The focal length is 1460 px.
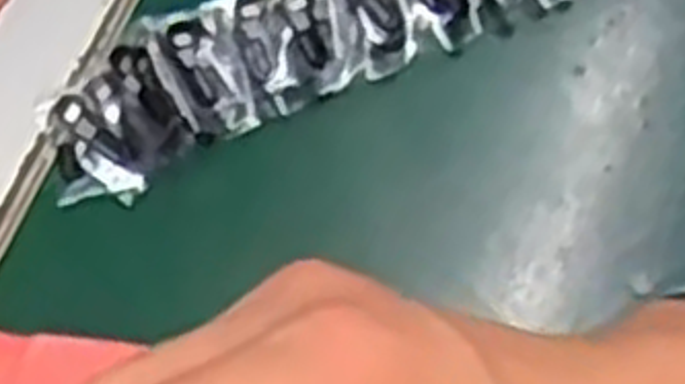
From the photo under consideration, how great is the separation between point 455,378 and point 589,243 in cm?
15.2

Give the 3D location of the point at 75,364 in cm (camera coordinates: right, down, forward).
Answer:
(-7.3, 4.7, 40.1)

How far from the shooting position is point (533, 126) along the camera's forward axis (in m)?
0.444

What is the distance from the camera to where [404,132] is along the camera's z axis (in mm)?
438

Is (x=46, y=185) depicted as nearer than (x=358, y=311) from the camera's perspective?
No

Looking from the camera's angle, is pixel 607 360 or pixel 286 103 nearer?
pixel 607 360

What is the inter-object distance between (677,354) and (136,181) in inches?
7.27

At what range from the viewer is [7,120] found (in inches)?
17.66

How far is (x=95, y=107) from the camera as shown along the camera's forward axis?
440 mm

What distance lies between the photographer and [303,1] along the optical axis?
450mm

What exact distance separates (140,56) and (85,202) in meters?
0.047

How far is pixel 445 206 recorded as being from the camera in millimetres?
430

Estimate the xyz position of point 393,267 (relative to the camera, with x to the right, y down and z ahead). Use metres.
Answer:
(0.015, 0.022, 0.425)

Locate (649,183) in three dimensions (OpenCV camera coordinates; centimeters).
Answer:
(9.0, -0.3, 43.6)

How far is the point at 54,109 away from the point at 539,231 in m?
0.150

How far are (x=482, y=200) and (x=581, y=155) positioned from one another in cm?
3.4

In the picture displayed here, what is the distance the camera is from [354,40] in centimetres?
44.9

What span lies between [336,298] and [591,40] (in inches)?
7.88

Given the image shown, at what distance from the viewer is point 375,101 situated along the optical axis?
444 mm

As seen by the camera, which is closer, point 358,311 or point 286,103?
point 358,311

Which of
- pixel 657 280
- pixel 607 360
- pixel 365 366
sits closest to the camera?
pixel 365 366

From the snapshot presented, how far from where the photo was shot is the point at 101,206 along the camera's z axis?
1.429ft

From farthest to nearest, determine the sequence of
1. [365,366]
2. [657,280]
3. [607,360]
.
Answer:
[657,280] → [607,360] → [365,366]
